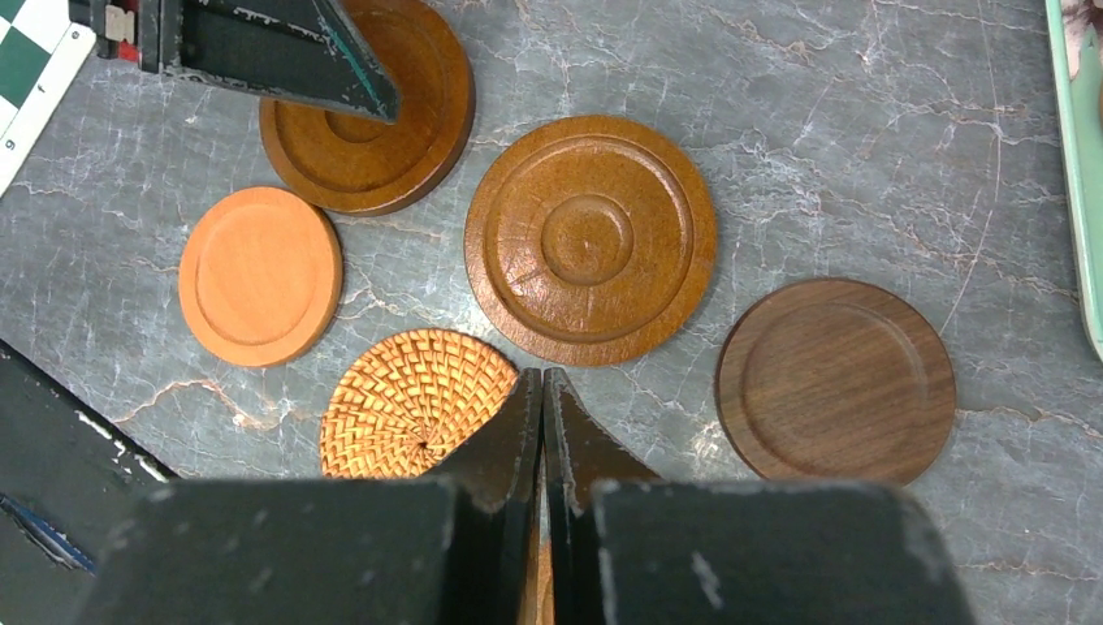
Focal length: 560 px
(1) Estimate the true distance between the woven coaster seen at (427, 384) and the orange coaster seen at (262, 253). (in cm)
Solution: 10.9 centimetres
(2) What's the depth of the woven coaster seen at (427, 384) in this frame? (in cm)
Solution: 25.8 centimetres
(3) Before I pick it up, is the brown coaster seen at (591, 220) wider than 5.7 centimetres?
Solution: Yes
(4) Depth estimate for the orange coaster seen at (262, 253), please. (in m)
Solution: 0.278 metres
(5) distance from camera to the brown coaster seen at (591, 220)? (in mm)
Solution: 247 millimetres
